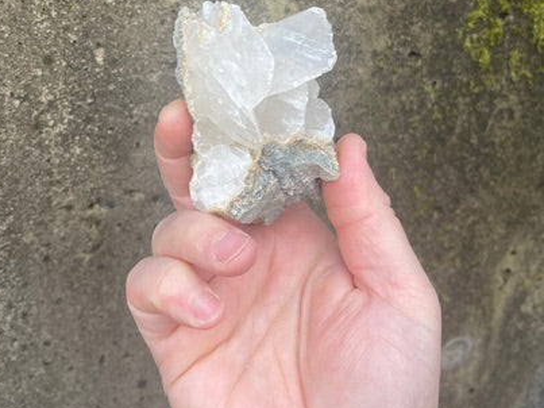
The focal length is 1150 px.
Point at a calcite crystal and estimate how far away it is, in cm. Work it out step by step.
Position in the image: (255, 110)
Opposite edges: (234, 4), (266, 220)
Apparent size = sqrt((266 - 234)**2 + (220 - 4)**2) = 218 px
True size ~ 6.8 cm
Distance from the camera = focal length * true size / apparent size = 1150 * 6.8 / 218 = 35.9 cm
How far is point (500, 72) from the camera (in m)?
0.443
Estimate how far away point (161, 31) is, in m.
0.409
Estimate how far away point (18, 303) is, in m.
0.420
